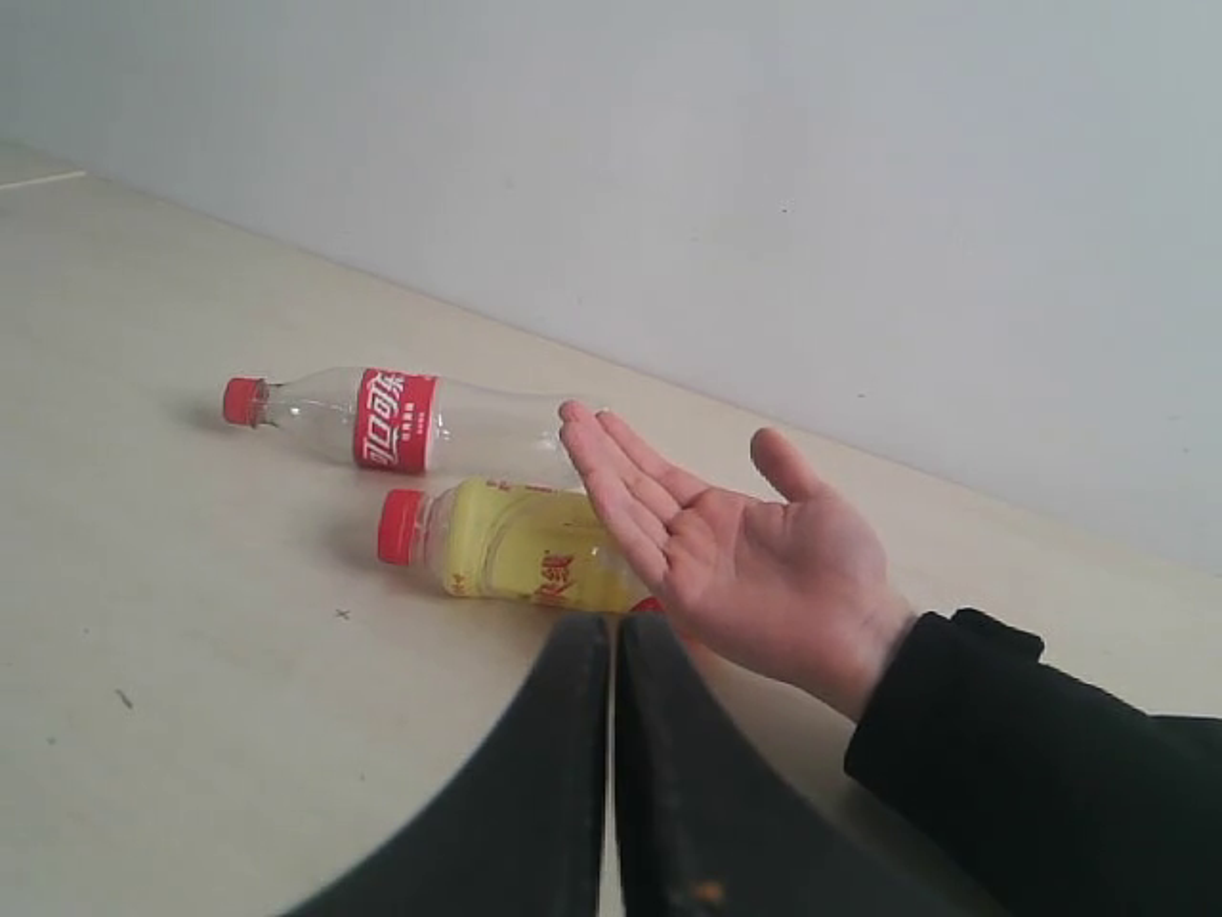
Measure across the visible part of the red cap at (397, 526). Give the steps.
Physical size ~ 4.0 cm
Endpoints: (390, 563), (406, 490)
Size in pixels = sqrt((406 - 390)**2 + (563 - 490)**2) = 75 px
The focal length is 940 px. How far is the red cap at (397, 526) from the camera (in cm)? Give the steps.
Depth = focal length * physical size / size in pixels = 940 * 4.0 / 75 = 50.1 cm
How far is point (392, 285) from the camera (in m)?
0.88
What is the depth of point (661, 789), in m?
0.08
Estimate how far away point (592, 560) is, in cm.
49.0
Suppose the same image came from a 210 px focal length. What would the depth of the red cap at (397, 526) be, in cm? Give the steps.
Depth = focal length * physical size / size in pixels = 210 * 4.0 / 75 = 11.2 cm
